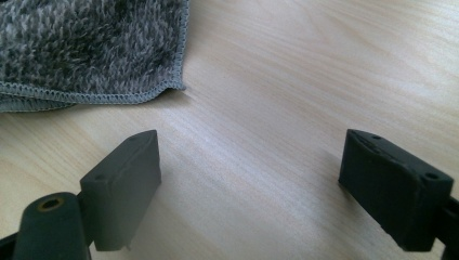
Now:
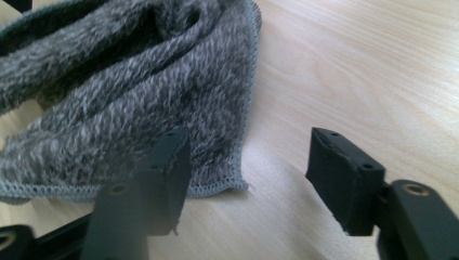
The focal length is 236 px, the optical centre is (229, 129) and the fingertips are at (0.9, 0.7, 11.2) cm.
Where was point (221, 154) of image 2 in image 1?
[161, 65]
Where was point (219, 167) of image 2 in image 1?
[159, 75]
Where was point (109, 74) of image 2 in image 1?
out of view
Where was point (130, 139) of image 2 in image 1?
[63, 42]
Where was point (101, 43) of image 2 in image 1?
out of view
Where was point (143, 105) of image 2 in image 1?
[74, 9]
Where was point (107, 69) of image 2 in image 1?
out of view
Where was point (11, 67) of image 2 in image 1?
out of view
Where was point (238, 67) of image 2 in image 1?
out of view
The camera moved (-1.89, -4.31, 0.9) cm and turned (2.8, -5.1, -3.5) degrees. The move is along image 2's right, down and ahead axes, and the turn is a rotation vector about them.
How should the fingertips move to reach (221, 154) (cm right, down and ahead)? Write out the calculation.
Match in image 1: (161, 65)
Lens distortion: small
Without the rotation = (161, 65) rotated by (-2.8, 5.1, 3.5) degrees = (187, 75)
Parallax in y = 75 - 154 = -79 px
Pixels from centre = 75 - 129 = -54 px
Depth = (focal length × move down - pixels from centre × move ahead) / parallax = (236 × (-4.31) - (-54) × 0.9) / (-79) = (-1017.16 - (-48.6)) / (-79) = -968.56 / (-79) = 12.3 cm
Right of the camera = (x - centre x) × depth / focal length = (221 - 229) × 12.3 / 236 = -0.4 cm
Down from the camera = (y - centre y) × depth / focal length = (154 - 129) × 12.3 / 236 = 1.3 cm
From the fingertips = (right, down, depth) - fingertips = (-0.4, 1.3, 12.3) - (0.9, 0.7, 11.2) = (-1.3, 0.6, 1.1) cm
If I closed now, would that point be between the fingertips? maybe
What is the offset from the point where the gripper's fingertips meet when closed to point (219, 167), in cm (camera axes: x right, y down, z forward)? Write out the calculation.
Match in image 1: (159, 75)
Lens distortion: small
Without the rotation = (159, 75) rotated by (-2.8, 5.1, 3.5) degrees = (185, 85)
Parallax in y = 85 - 167 = -82 px
Pixels from centre = 85 - 129 = -44 px
Depth = (focal length × move down - pixels from centre × move ahead) / parallax = (236 × (-4.31) - (-44) × 0.9) / (-82) = (-1017.16 - (-39.6)) / (-82) = -977.56 / (-82) = 11.9 cm
Right of the camera = (x - centre x) × depth / focal length = (219 - 229) × 11.9 / 236 = -0.5 cm
Down from the camera = (y - centre y) × depth / focal length = (167 - 129) × 11.9 / 236 = 1.9 cm
From the fingertips = (right, down, depth) - fingertips = (-0.5, 1.9, 11.9) - (0.9, 0.7, 11.2) = (-1.4, 1.2, 0.7) cm
If I closed now, would that point be between the fingertips? maybe
